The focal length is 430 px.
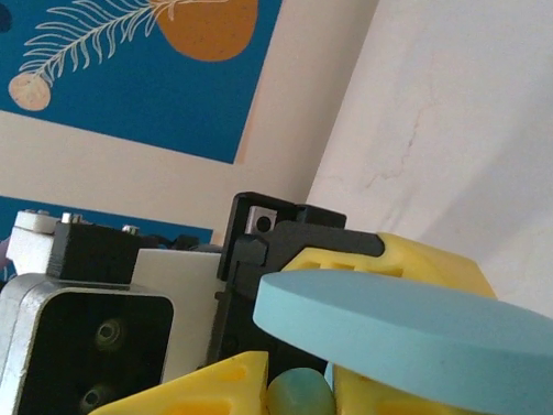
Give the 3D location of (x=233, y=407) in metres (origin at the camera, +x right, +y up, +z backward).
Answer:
(-0.007, -0.031, -0.067)

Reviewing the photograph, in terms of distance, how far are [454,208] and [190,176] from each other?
429mm

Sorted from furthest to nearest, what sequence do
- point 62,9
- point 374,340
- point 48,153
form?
1. point 48,153
2. point 62,9
3. point 374,340

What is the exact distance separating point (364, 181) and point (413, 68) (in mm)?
162

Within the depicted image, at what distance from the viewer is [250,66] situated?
26.96 inches

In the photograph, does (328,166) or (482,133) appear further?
(328,166)

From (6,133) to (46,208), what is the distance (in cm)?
12.0

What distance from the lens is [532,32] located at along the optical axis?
1.328 ft

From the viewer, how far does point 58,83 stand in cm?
60.9

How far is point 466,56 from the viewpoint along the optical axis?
475 millimetres

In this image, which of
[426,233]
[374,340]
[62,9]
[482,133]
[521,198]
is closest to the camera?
[374,340]

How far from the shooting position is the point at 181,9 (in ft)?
2.048

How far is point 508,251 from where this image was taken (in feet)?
1.265

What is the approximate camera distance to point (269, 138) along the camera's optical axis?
0.739 m

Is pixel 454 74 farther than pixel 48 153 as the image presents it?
No

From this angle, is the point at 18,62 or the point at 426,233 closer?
the point at 426,233

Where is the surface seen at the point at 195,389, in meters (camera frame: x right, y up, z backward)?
(-0.014, -0.031, -0.073)

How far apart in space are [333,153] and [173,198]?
0.275 m

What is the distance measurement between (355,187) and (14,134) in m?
0.485

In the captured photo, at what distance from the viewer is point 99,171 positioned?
0.669 m

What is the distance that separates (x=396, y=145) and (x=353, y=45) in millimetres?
255

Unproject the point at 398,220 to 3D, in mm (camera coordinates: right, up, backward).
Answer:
(152, -16, -528)

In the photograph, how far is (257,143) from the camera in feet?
2.415
